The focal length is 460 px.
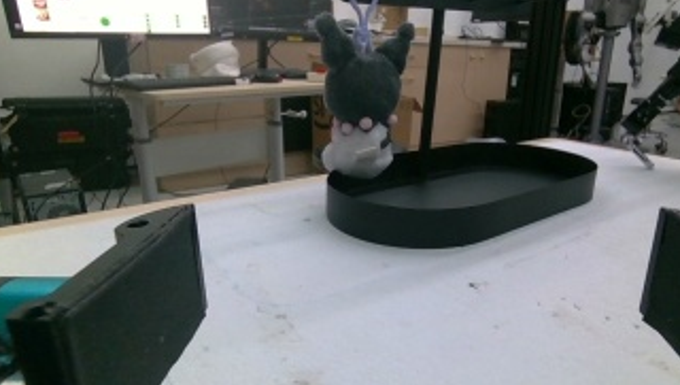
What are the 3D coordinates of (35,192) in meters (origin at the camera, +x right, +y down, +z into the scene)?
(-0.927, 0.001, 1.478)

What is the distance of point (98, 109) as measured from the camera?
2416mm

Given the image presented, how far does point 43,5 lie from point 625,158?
1.575 meters

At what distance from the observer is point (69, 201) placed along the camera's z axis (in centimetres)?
151.1

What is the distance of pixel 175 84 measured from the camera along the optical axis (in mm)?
1515

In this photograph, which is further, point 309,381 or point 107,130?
point 107,130

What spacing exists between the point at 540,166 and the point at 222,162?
164.7cm

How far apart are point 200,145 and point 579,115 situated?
2962mm

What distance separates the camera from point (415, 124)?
274.2 centimetres

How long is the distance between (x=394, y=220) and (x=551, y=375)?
0.151 m

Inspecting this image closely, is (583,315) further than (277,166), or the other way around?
(277,166)

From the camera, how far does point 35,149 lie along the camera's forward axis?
2.355 meters

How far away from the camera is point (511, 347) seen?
216mm

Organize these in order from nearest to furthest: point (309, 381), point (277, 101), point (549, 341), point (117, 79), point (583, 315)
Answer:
point (309, 381)
point (549, 341)
point (583, 315)
point (117, 79)
point (277, 101)

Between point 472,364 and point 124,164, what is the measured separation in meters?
2.639

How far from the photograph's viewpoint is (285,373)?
0.203 meters

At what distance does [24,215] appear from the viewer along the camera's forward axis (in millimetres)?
1446

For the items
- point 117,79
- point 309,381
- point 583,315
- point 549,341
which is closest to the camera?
point 309,381

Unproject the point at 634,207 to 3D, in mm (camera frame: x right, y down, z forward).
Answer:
(276, 14, 410)

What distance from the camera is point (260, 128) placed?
210.0cm

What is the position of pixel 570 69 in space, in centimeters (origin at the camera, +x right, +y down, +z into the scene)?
(185.9, -99.5, 358.4)

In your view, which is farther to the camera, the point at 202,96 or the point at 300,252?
the point at 202,96

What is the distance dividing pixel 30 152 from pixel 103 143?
0.310 m
